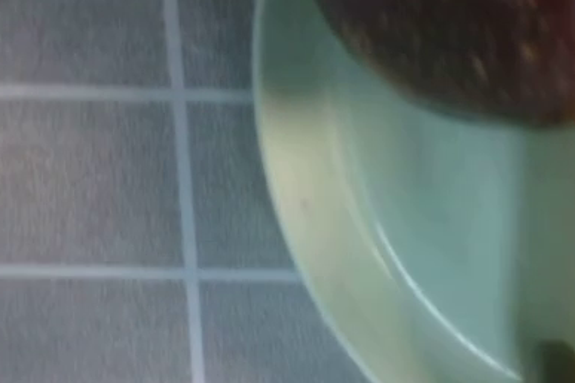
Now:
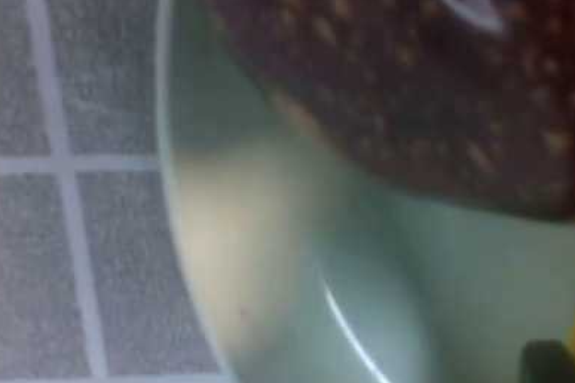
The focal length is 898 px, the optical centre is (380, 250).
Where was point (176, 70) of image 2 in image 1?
[266, 18]
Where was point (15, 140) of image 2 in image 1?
[144, 75]
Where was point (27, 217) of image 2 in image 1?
[148, 136]
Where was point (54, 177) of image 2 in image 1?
[170, 105]
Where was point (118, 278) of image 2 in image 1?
[210, 188]
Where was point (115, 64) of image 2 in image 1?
[221, 20]
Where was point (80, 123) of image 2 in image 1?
[193, 65]
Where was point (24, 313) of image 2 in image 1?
[139, 213]
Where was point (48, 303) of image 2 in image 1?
[157, 205]
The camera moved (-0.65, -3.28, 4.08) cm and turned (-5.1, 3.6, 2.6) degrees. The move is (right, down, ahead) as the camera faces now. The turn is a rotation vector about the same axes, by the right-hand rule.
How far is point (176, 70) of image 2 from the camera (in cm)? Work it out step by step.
Same point in image 1: (266, 18)
Lens distortion: small
Without the rotation = (266, 18) rotated by (5.1, -3.6, -2.6) degrees = (191, -65)
Parallax in y = -65 - 70 = -135 px
Pixels from centre = -65 - 250 = -315 px
Depth = (focal length * move down - pixels from centre * move ahead) / parallax = (898 * (-3.28) - (-315) * 4.08) / (-135) = (-2945.44 - (-1285.2)) / (-135) = -1660.24 / (-135) = 12.3 cm
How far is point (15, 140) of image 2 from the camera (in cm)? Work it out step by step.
Same point in image 1: (144, 75)
Lens distortion: small
Without the rotation = (144, 75) rotated by (5.1, -3.6, -2.6) degrees = (67, -1)
Parallax in y = -1 - 140 = -141 px
Pixels from centre = -1 - 250 = -251 px
Depth = (focal length * move down - pixels from centre * move ahead) / parallax = (898 * (-3.28) - (-251) * 4.08) / (-141) = (-2945.44 - (-1024.08)) / (-141) = -1921.36 / (-141) = 13.6 cm
